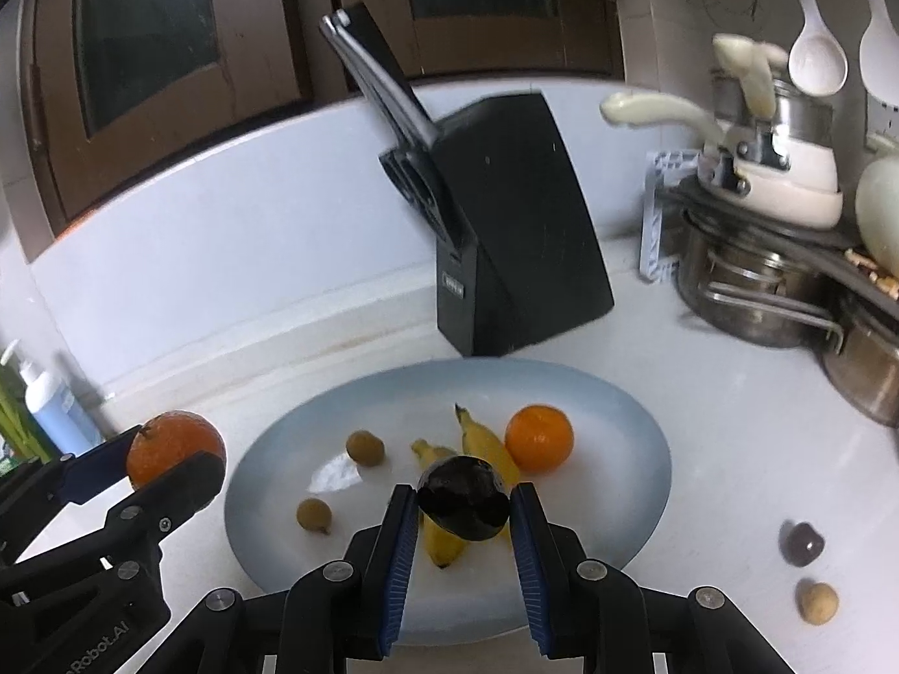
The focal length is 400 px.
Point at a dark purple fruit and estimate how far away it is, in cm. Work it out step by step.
Location: (464, 507)
Edges: (432, 465), (499, 532)
Apparent size = √((499 - 432)² + (532 - 465)²) = 95 px
True size ≈ 2.9 cm
Depth = focal length × true size / apparent size = 400 × 2.9 / 95 = 12.2 cm
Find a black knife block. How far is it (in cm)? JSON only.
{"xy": [515, 230], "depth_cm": 29.8}
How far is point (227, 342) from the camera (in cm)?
37.9
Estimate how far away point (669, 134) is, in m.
0.39
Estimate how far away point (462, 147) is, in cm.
24.2
